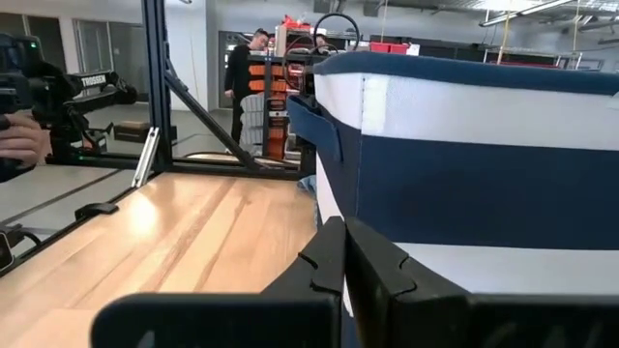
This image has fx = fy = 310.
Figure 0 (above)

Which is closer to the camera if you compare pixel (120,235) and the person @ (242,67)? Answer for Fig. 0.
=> Pixel (120,235)
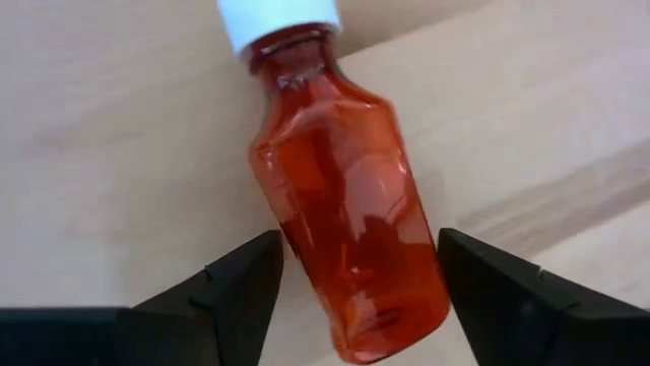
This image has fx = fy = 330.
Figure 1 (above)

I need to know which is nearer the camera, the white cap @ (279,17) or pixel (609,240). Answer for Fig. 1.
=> The white cap @ (279,17)
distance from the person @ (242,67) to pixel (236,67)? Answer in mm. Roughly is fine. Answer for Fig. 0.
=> 52 mm
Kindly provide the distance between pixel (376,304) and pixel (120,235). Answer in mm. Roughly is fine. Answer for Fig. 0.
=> 514 mm
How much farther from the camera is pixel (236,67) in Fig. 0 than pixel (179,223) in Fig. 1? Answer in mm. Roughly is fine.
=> 2625 mm
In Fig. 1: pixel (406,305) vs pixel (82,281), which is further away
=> Pixel (82,281)
